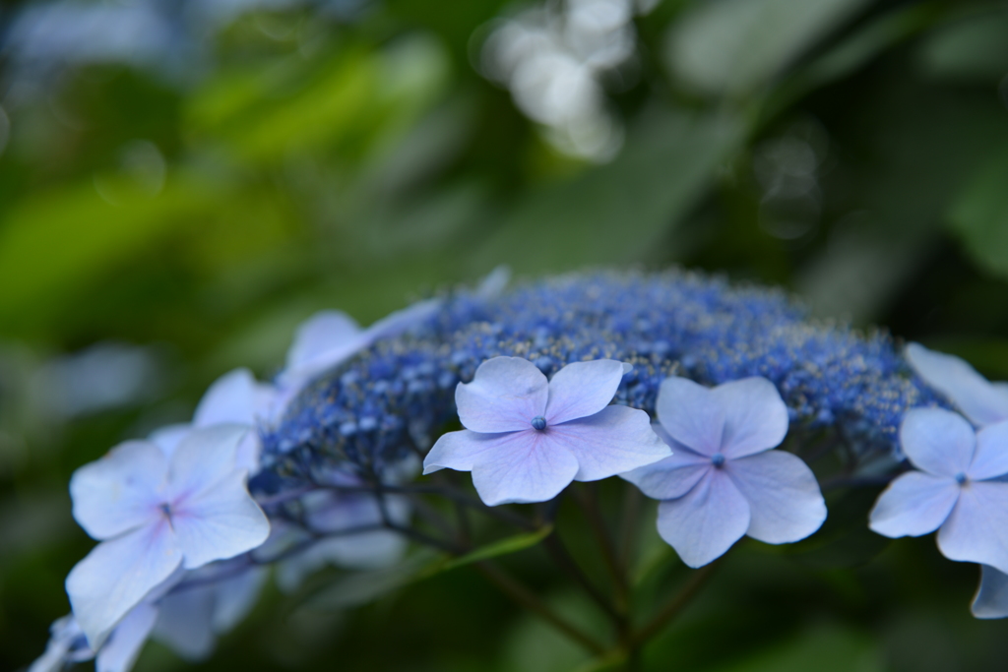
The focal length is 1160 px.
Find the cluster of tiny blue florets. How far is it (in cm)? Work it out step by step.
Location: (591, 331)
Edge pixels: (263, 436), (888, 340)
Span in the image = √((888 − 263)² + (436 − 340)²) = 632 px
True span ≈ 10.4 cm
Distance from the camera = focal length × true span / span in the image = 1160 × 10.4 / 632 = 19.1 cm
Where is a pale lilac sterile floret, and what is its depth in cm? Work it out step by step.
Location: (542, 429)
Edge pixels: (433, 446), (649, 421)
Span in the image = √((649 − 433)² + (446 − 421)²) = 217 px
True span ≈ 3.1 cm
Distance from the camera = focal length × true span / span in the image = 1160 × 3.1 / 217 = 16.6 cm
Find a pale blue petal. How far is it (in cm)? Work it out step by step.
Location: (609, 443)
Edge pixels: (549, 443), (664, 443)
Span in the image = 664 − 549 = 115 px
True span ≈ 1.6 cm
Distance from the camera = focal length × true span / span in the image = 1160 × 1.6 / 115 = 16.1 cm
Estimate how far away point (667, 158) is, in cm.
28.5
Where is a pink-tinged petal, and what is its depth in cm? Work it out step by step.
Location: (120, 578)
Edge pixels: (77, 620), (170, 528)
Span in the image = √((170 − 77)² + (620 − 528)²) = 131 px
True span ≈ 2.0 cm
Distance from the camera = focal length × true span / span in the image = 1160 × 2.0 / 131 = 17.7 cm
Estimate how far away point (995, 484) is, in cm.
17.1
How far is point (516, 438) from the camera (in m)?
0.165
